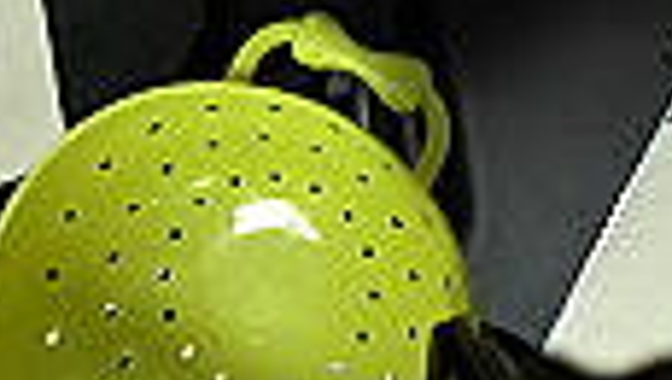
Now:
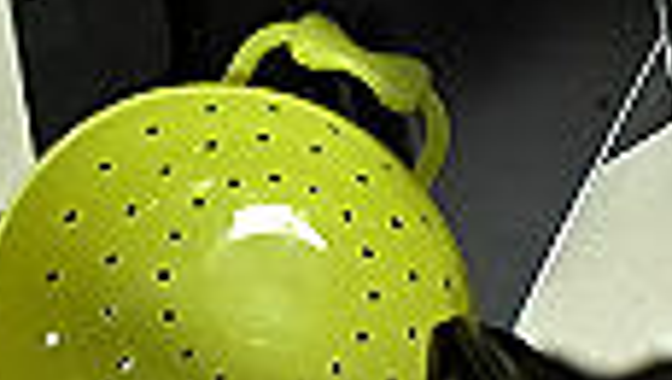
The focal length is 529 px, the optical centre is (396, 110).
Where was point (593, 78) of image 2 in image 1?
[661, 33]
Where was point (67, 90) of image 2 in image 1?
[98, 65]
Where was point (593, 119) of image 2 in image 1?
[662, 73]
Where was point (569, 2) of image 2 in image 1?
out of view
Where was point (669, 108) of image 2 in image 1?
out of view
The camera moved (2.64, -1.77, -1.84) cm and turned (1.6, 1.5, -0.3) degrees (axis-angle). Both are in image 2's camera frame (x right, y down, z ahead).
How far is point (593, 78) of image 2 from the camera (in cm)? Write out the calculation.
In image 1: (661, 33)
Lens distortion: small
Without the rotation = (661, 33) rotated by (-1.6, -1.5, 0.3) degrees = (643, 50)
Disparity in x = 643 - 593 = 50 px
Pixels from centre = 643 - 396 = 247 px
Depth = (focal length · move right - pixels from centre · move ahead) / disparity = (529 · 2.64 - 247 · (-1.84)) / 50 = (1396.56 - (-454.48)) / 50 = 1851.04 / 50 = 37.0 cm
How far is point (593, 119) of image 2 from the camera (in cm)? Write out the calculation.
In image 1: (662, 73)
Lens distortion: small
Without the rotation = (662, 73) rotated by (-1.6, -1.5, 0.3) degrees = (645, 90)
Disparity in x = 645 - 593 = 52 px
Pixels from centre = 645 - 396 = 249 px
Depth = (focal length · move right - pixels from centre · move ahead) / disparity = (529 · 2.64 - 249 · (-1.84)) / 52 = (1396.56 - (-458.16)) / 52 = 1854.72 / 52 = 35.7 cm
